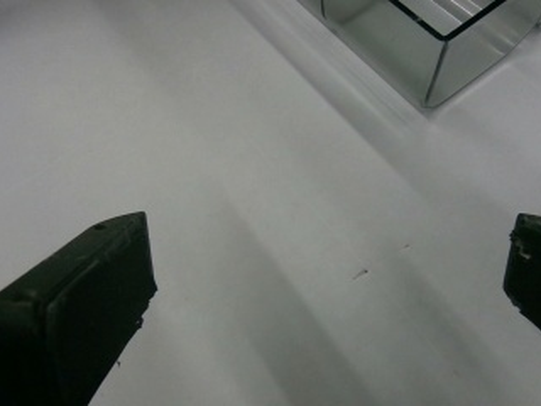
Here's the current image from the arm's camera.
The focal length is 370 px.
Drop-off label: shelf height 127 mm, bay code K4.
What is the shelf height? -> 127 mm
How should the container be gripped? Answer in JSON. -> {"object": "container", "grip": "pinch one side wall", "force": "gentle", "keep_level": true}
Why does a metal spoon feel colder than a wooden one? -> Metal conducts heat away from your hand faster than wood does.
Say how far point column 235, row 102 is from point column 443, row 308. Answer in inches. A rough figure will do. Number only. -> 5
Straight-line distance, the box at pixel column 437, row 51 to the bare table at pixel column 278, row 210, in inches? A rough figure will do. Number only. -> 3
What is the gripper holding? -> Nothing; it's empty.
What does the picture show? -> Two dark gripper jaws are over a mostly empty white surface, with part of a clear box at the top right.
